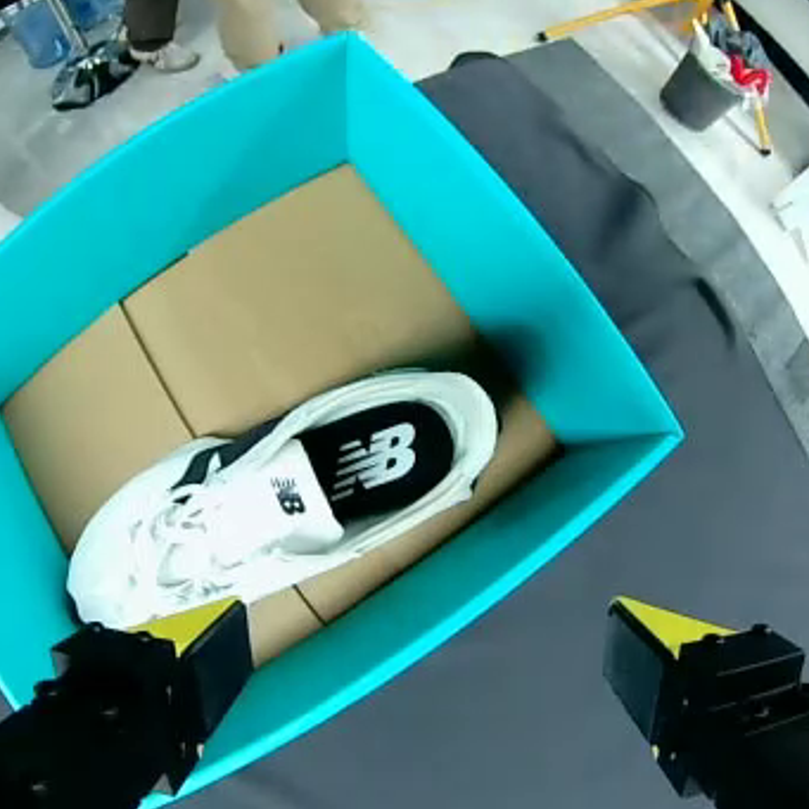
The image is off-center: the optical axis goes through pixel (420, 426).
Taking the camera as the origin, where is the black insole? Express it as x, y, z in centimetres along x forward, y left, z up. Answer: (29.1, 3.0, -1.9)
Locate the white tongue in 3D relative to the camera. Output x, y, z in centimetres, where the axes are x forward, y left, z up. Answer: (23.1, 7.5, -3.8)
